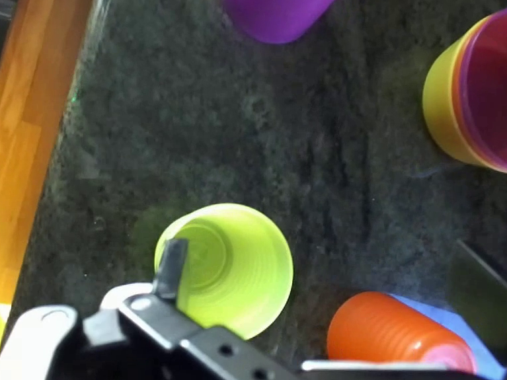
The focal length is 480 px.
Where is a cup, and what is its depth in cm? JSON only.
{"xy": [379, 330], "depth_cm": 33.7}
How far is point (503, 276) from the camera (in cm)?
13.1
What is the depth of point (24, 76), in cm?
116.7
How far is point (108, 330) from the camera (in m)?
0.113
